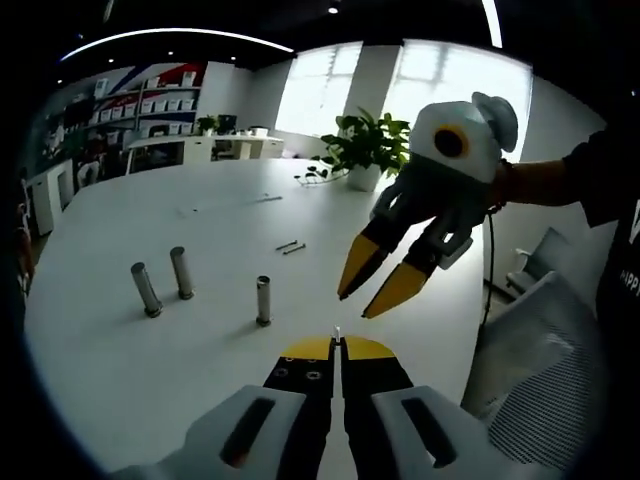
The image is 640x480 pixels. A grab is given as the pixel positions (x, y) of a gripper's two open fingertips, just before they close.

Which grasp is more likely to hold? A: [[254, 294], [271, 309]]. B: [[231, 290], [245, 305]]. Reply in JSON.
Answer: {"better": "A", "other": "finger_hits_object"}

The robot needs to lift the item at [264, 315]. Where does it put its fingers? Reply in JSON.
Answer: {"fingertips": [[245, 317], [279, 288]]}

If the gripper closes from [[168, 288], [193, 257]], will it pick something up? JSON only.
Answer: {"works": true}

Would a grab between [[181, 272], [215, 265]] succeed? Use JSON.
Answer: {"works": false, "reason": "finger_hits_object"}

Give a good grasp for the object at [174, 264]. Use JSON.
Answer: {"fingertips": [[166, 275], [197, 267]]}

